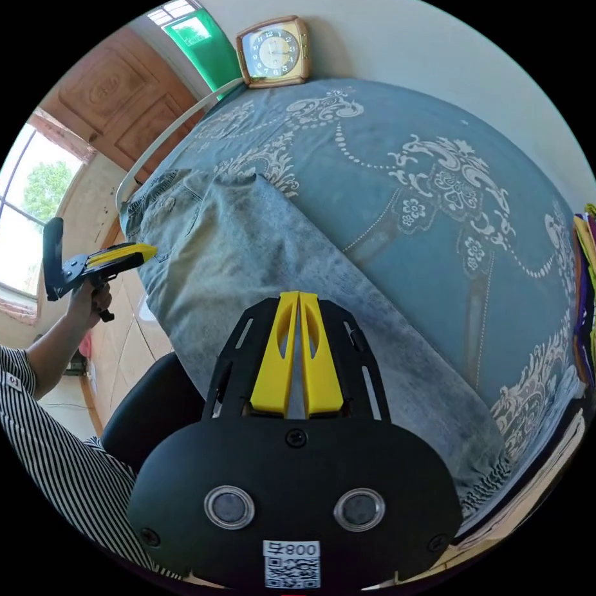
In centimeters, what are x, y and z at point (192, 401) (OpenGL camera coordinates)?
(-20.5, -20.3, -28.3)

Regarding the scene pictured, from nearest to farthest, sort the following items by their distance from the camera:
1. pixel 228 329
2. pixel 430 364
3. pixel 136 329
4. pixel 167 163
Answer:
pixel 430 364
pixel 228 329
pixel 167 163
pixel 136 329

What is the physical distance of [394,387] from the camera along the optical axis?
205 mm

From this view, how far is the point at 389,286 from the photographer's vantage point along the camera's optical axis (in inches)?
9.42

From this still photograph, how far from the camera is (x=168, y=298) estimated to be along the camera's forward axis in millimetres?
309

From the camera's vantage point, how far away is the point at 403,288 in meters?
0.233

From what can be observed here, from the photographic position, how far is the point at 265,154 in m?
0.367

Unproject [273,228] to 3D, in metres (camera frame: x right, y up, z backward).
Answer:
(-0.041, 0.116, -0.289)

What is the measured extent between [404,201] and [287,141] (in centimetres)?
33.1

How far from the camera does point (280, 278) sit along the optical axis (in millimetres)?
273

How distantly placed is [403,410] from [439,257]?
22.8cm

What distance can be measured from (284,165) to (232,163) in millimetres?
175

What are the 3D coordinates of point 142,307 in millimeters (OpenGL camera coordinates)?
(-1407, -90, -1275)

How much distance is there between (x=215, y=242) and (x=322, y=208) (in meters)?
0.209

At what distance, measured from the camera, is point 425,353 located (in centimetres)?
20.4

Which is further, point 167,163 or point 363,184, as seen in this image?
point 167,163

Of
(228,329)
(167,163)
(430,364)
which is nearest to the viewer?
(430,364)

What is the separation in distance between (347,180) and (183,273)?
365 mm

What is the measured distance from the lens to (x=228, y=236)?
31.2 centimetres

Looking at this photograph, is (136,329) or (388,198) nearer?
(388,198)

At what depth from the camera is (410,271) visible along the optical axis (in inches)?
9.20

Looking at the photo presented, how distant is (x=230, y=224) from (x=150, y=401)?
384 mm
